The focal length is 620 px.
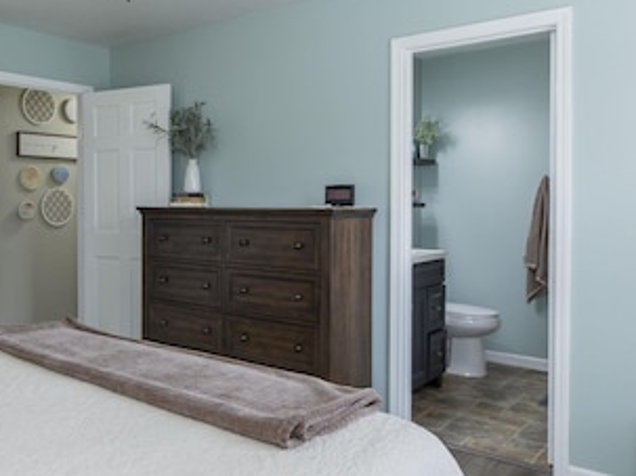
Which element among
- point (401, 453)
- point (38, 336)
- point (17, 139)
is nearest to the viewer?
point (401, 453)

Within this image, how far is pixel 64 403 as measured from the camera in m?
1.74

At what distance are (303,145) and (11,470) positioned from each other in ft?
9.20

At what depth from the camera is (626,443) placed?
3.05m

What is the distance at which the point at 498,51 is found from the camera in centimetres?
518

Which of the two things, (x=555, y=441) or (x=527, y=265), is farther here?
(x=527, y=265)

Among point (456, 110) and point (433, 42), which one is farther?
point (456, 110)

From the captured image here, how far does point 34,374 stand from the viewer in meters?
2.00

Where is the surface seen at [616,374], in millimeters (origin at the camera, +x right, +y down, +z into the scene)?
(1268, 592, 3056)

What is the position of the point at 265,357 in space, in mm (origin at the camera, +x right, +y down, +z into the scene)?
(-301, 642, 3393)

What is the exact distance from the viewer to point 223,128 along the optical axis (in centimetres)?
411

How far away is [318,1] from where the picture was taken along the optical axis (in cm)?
371

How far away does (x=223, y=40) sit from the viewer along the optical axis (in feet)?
13.4

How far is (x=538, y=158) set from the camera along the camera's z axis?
509 centimetres

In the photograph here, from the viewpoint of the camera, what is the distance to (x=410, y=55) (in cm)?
348

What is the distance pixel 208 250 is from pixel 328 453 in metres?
2.20

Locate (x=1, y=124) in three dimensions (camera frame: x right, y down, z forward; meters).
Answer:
(-2.67, -0.96, 4.85)

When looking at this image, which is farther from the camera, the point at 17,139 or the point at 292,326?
the point at 17,139

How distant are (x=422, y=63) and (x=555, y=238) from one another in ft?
8.72

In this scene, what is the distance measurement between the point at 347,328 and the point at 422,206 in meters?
2.30

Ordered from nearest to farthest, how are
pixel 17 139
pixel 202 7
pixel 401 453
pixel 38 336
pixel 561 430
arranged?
pixel 401 453, pixel 38 336, pixel 561 430, pixel 202 7, pixel 17 139

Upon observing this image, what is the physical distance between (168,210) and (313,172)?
0.91 m

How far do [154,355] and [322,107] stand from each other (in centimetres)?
204
